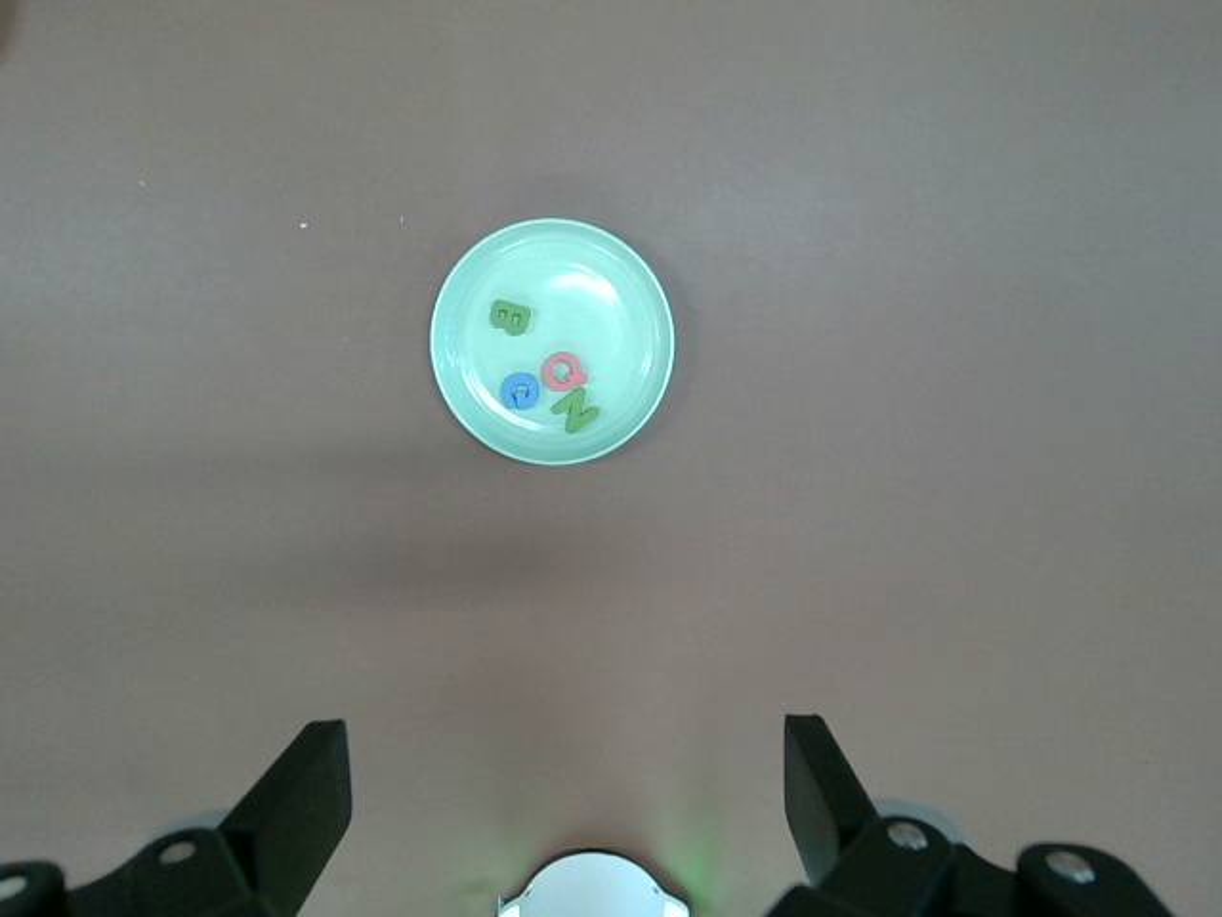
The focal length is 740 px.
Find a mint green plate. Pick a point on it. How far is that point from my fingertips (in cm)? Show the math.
Where the fingertips would meet: at (566, 730), depth ≈ 16.4 cm
Mint green plate: at (554, 329), depth ≈ 61.9 cm
Forward = object depth - fingertip depth = 61.9 - 16.4 = 45.5 cm
Right of the fingertips ≈ -4.0 cm
Down from the fingertips ≈ -17.0 cm
Total distance = sqrt(forward^2 + right^2 + down^2) = sqrt(45.5^2 + (-4.0)^2 + (-17.0)^2) = 48.7 cm
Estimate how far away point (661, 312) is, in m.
0.601
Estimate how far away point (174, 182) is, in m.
0.600
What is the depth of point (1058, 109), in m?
0.588
